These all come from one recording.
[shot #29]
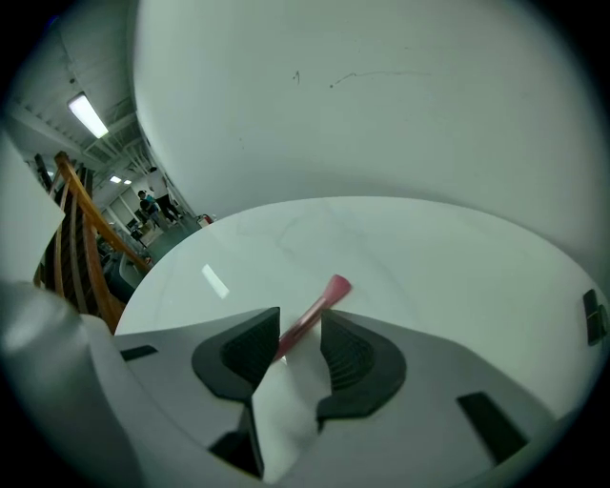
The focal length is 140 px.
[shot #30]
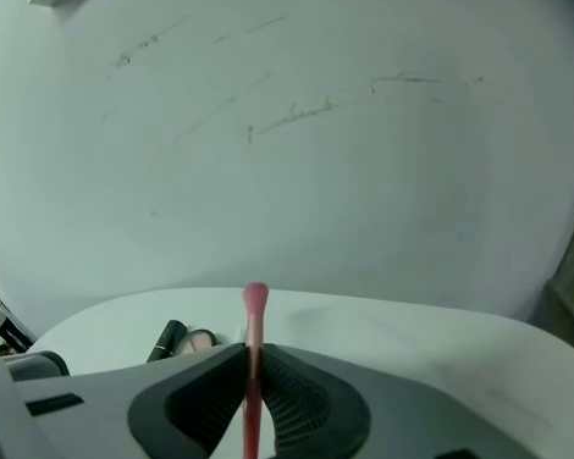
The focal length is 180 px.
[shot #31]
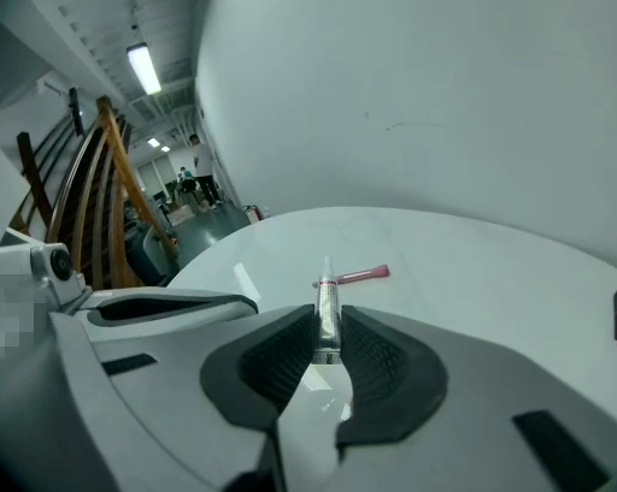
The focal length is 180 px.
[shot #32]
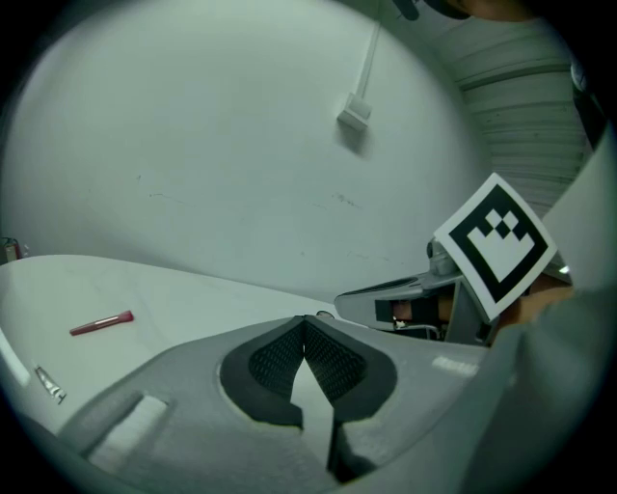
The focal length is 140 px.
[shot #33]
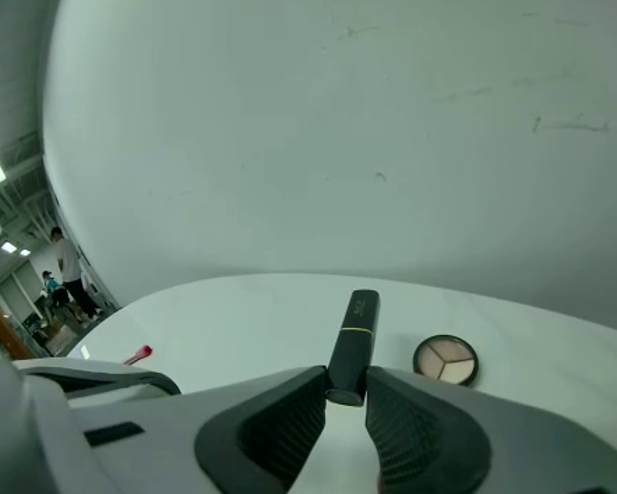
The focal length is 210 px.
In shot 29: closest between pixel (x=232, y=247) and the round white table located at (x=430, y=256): The round white table located at (x=430, y=256).
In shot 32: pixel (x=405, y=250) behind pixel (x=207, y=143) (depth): 29.5 cm.
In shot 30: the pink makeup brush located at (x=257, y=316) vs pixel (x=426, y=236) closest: The pink makeup brush located at (x=257, y=316).
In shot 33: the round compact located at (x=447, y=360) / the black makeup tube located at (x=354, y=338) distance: 8.4 cm.
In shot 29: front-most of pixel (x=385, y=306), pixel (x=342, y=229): Pixel (x=385, y=306).
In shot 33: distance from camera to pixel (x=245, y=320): 28.1 cm.
